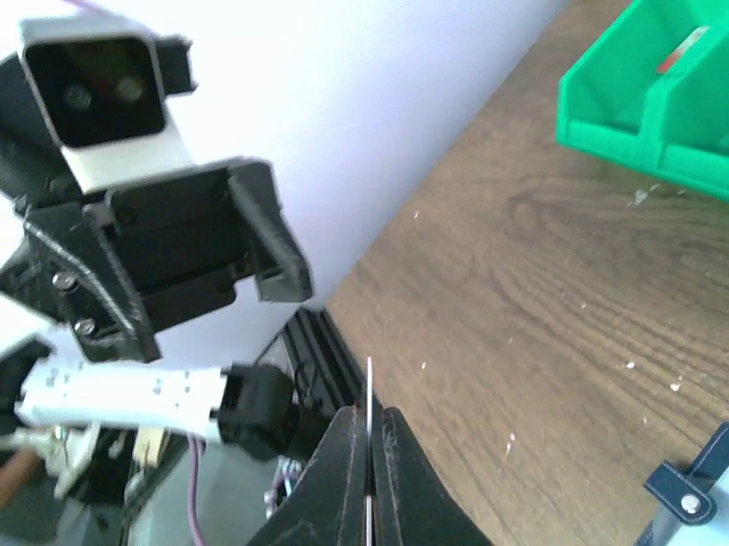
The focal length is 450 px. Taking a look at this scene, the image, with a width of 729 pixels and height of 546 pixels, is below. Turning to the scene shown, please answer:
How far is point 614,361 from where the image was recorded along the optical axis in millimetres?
343

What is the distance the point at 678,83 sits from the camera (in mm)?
335

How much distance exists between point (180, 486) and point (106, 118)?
774 millimetres

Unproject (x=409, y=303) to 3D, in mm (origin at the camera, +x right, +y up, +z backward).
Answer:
(61, -39, -573)

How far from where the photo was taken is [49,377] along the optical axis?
0.444m

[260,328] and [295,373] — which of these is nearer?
[295,373]

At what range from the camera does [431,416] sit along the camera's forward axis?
17.61 inches

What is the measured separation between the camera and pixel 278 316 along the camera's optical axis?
799mm

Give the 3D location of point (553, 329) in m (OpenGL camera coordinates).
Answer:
(0.172, -0.051, -0.399)

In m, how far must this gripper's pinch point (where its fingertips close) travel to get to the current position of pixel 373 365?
0.471

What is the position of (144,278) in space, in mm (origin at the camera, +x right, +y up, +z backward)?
(-101, -2, -204)

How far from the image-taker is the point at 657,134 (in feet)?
1.158

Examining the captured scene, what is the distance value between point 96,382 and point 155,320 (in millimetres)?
309

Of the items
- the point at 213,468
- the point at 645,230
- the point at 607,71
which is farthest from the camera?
the point at 213,468

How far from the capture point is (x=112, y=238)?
0.190 meters

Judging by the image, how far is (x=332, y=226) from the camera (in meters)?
0.757

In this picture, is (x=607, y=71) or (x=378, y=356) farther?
(x=378, y=356)

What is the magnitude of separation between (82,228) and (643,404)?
35.5 cm

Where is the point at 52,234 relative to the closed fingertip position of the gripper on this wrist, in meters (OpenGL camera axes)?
(-0.113, 0.048, -0.064)

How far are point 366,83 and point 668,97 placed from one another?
445 millimetres

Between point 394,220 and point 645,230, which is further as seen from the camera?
point 394,220

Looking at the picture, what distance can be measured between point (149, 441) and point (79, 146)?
92.9 centimetres

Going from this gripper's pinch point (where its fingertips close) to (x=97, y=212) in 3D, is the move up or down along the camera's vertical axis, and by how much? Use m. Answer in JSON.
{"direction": "up", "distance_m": 0.060}

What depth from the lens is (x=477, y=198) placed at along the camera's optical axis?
22.92 inches

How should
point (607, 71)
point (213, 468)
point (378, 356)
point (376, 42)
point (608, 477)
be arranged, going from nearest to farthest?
point (608, 477)
point (607, 71)
point (378, 356)
point (376, 42)
point (213, 468)

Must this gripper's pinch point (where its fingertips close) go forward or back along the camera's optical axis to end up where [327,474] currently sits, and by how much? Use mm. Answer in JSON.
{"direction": "back", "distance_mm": 30}

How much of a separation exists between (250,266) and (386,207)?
562 mm
